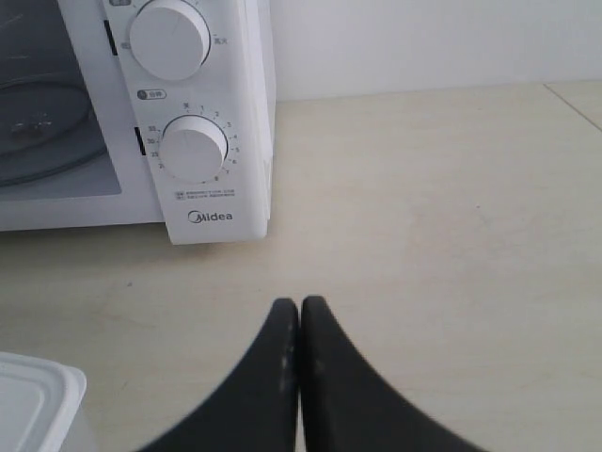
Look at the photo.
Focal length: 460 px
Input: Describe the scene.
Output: A white and grey microwave with two round knobs stands on a light wood-look surface against a pale wall. Part of a white plastic item shows in the lower left corner. Dark gripper fingers reach in from the bottom, and the surface to the right is empty.
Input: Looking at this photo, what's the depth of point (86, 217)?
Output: 416 millimetres
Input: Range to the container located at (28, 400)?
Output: 212 millimetres
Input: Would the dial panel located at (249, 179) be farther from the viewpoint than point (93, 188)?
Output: no
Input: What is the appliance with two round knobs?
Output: A Midea microwave oven
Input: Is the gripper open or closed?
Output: It looks closed
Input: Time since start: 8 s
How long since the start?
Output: It has been 8 seconds since the start.
